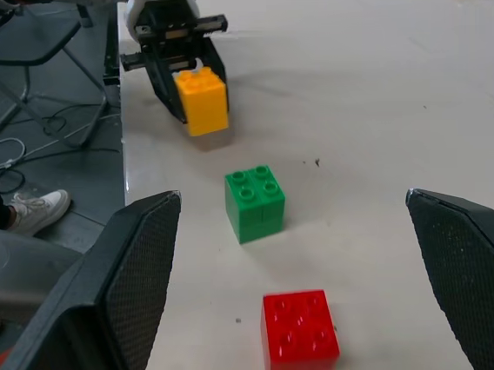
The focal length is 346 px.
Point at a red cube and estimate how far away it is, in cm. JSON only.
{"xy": [299, 329], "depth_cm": 15.3}
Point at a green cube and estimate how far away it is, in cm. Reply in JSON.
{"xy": [256, 200], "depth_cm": 20.6}
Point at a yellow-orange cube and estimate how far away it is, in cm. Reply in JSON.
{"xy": [203, 100], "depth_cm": 25.2}
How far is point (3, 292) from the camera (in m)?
0.351
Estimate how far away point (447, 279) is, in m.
0.081
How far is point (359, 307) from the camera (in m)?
0.191
